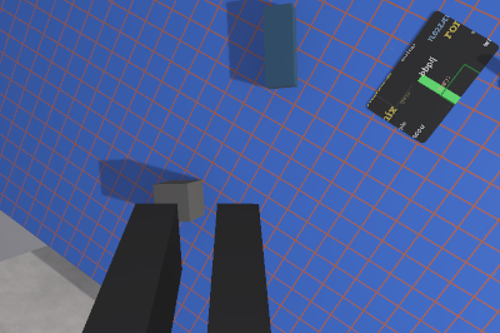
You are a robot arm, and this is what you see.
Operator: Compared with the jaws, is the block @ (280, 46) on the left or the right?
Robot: From what I can see, right.
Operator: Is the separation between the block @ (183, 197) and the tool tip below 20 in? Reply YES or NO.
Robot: YES.
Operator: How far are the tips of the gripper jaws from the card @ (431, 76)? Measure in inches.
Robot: approx 11.0 in
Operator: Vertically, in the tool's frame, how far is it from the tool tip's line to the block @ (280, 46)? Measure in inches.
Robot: Go 0.3 in up.
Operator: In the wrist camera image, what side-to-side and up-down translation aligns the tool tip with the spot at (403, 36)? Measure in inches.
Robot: Shift 5.6 in right and 0.6 in up.
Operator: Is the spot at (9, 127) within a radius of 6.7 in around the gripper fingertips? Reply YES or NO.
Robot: NO.
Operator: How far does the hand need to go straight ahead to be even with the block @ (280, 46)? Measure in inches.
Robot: 10.1 in forward.
